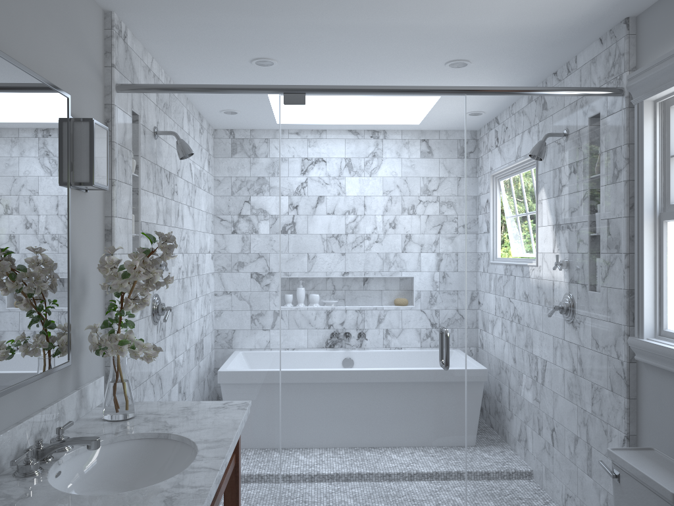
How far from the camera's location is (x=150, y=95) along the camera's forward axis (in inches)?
258

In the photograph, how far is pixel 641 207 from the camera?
2.51 metres

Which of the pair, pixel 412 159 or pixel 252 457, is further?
pixel 412 159

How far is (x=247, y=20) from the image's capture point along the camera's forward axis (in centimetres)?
263

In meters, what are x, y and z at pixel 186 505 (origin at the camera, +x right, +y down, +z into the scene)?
(-0.37, 0.63, 1.45)

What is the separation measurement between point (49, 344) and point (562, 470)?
14.8 ft

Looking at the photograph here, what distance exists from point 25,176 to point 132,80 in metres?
1.15

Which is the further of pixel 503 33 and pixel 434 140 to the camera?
pixel 434 140

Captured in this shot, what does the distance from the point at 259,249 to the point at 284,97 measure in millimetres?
4540

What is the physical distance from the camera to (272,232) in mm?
7098

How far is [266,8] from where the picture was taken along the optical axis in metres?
2.50

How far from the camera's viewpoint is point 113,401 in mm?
2174

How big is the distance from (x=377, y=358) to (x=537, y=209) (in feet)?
7.71

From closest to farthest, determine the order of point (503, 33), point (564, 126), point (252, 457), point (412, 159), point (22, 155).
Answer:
point (22, 155)
point (503, 33)
point (252, 457)
point (564, 126)
point (412, 159)

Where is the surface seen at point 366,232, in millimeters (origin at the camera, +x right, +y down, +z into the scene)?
(353, -250, 7038)

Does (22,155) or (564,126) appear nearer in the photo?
(22,155)

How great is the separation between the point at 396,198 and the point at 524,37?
4.44 m

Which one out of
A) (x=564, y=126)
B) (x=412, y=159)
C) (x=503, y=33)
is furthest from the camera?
(x=412, y=159)

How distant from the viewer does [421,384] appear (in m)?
5.62

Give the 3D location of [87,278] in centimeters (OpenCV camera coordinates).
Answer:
(-100, 10, 233)

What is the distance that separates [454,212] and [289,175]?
212cm

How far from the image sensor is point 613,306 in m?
5.19

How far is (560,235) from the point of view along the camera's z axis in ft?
19.3
